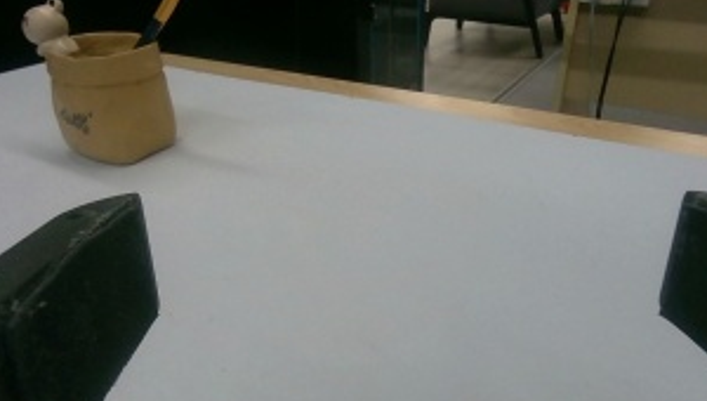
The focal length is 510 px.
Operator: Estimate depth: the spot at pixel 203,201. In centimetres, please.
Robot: 32.6
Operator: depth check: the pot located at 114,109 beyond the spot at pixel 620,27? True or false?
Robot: false
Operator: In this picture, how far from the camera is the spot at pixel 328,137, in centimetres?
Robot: 40.7
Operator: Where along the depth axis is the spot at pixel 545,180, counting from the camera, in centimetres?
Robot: 33.2
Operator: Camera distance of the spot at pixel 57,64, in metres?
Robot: 0.346
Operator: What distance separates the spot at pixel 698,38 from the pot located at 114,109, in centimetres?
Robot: 144.5
